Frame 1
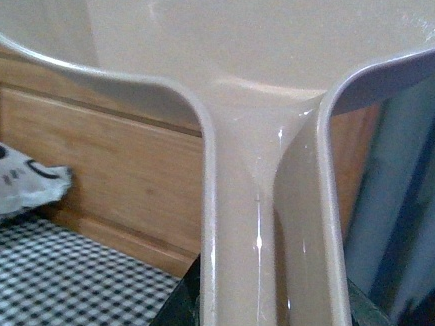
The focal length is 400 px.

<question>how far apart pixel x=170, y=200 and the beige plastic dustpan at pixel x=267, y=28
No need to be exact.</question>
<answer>55 cm</answer>
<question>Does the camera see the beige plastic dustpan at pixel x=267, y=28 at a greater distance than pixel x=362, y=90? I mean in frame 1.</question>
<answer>yes</answer>
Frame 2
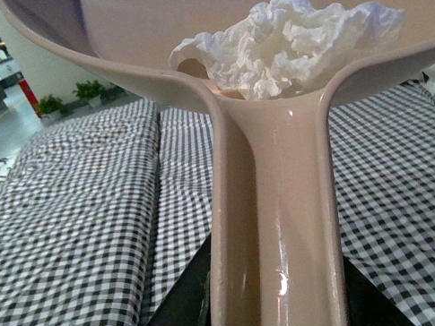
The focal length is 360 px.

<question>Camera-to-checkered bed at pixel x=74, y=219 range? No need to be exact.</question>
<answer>72 cm</answer>
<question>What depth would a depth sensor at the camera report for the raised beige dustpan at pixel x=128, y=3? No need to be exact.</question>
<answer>18 cm</answer>
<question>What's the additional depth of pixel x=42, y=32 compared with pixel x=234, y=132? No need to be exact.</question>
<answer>4 cm</answer>
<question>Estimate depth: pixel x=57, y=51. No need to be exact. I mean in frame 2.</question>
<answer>11 cm</answer>
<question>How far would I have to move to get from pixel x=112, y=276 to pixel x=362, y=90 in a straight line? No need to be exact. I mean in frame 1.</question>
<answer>63 cm</answer>
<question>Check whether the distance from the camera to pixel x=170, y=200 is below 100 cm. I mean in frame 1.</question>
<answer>yes</answer>
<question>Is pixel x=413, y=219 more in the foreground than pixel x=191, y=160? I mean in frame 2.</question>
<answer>yes</answer>
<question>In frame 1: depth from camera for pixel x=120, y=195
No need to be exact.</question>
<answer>73 cm</answer>
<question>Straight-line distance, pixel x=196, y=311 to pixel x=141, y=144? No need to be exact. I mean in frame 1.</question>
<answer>64 cm</answer>
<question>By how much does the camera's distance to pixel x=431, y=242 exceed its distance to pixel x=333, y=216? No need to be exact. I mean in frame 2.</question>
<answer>41 cm</answer>
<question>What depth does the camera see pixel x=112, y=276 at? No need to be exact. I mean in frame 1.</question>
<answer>65 cm</answer>
